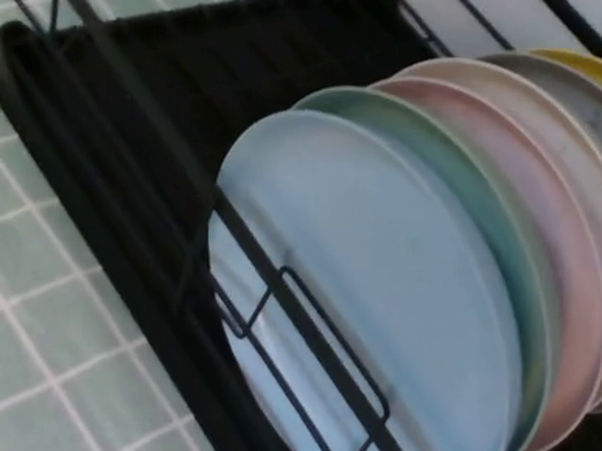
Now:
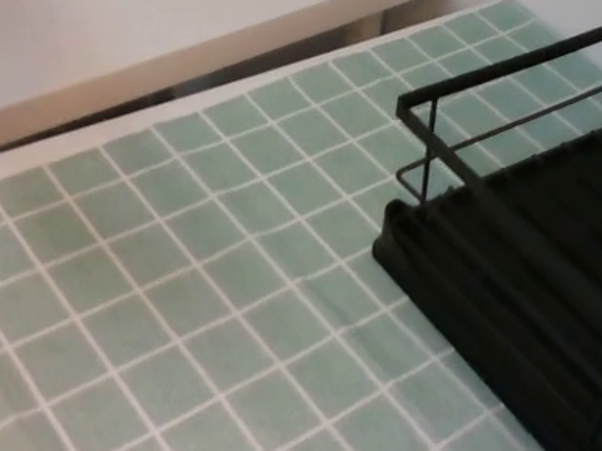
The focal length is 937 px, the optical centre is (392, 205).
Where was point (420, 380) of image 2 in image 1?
[7, 228]
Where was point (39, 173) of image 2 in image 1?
out of view
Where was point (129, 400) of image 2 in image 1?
out of view
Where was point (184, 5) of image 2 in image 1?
out of view
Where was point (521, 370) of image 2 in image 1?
[123, 231]
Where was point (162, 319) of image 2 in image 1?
out of view
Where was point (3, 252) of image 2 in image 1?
out of view
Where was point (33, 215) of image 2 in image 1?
out of view
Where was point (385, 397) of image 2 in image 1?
out of view
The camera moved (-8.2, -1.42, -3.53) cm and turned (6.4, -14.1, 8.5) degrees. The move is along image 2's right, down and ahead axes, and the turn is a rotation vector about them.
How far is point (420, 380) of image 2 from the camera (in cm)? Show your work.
Match in image 1: (7, 228)
Lens distortion: small
Corrected for the turn = (7, 228) rotated by (-6.4, 14.1, -8.5) degrees = (268, 366)
Parallax in x = 268 - 420 = -152 px
Pixels from centre = 268 - 392 = -124 px
Depth = (focal length * move right - pixels from centre * move ahead) / parallax = (937 * (-8.2) - (-124) * (-3.53)) / (-152) = (-7683.4 - 437.72) / (-152) = -8121.12 / (-152) = 53.4 cm
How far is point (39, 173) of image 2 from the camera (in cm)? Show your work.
Match in image 1: out of view, so can't triangulate
Depth by eye ~ 62.5 cm
